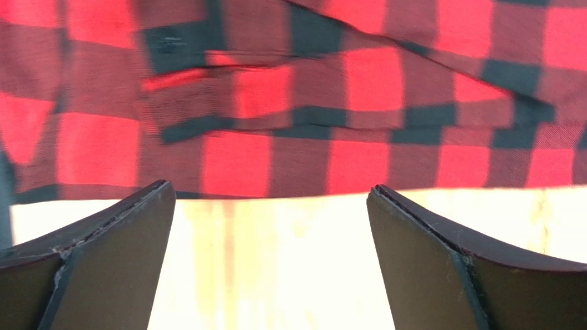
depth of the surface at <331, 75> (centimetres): 22.4
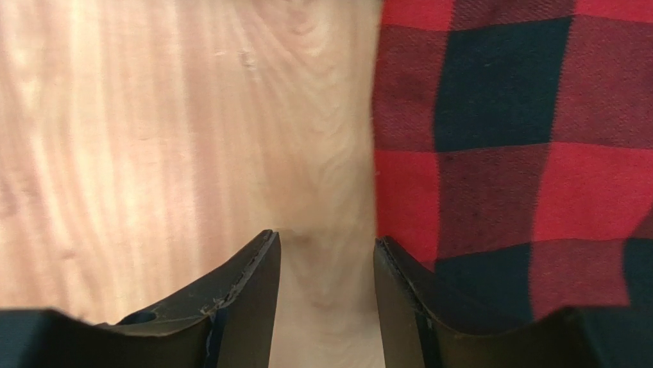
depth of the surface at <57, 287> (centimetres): 14.8
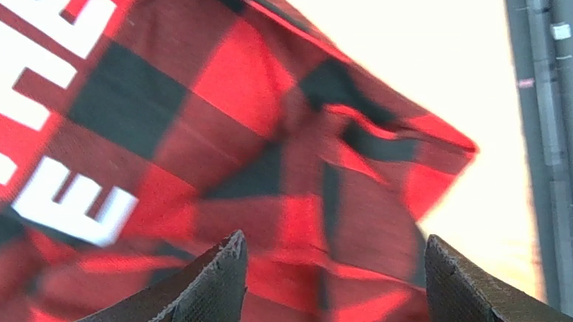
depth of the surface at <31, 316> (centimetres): 21.8
